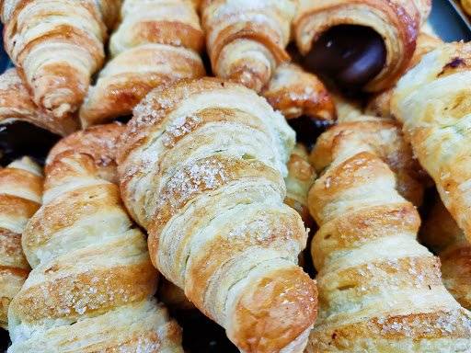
From the image, the width of the chocolate filling at x=348, y=55 is estimated at 3.7 cm.
Relative to the camera, the chocolate filling at x=348, y=55 sits at a depth of 26.7 cm.
